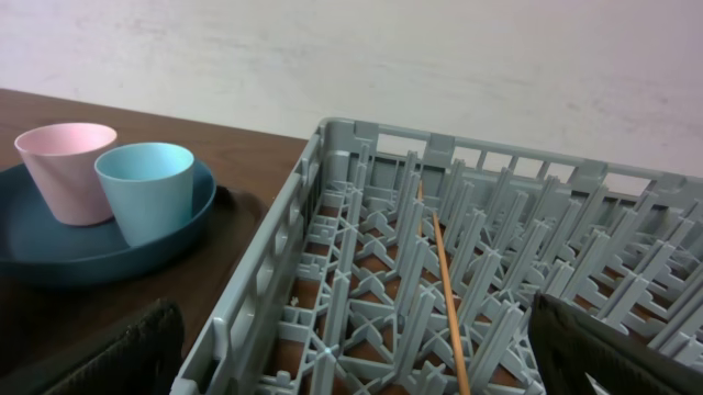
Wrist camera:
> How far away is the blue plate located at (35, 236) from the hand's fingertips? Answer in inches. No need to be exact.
~15 in
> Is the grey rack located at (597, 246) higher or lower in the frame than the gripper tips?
higher
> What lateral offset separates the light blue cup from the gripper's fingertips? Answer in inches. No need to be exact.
left by 8 in
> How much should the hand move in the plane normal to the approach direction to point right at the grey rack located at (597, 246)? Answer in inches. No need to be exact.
right by 9 in and down by 4 in
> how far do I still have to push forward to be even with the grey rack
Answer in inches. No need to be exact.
~8 in
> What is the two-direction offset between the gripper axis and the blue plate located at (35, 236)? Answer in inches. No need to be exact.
left by 11 in and down by 4 in
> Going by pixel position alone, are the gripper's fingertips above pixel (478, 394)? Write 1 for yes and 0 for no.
1
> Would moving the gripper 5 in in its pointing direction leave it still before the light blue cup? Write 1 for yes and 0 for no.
1
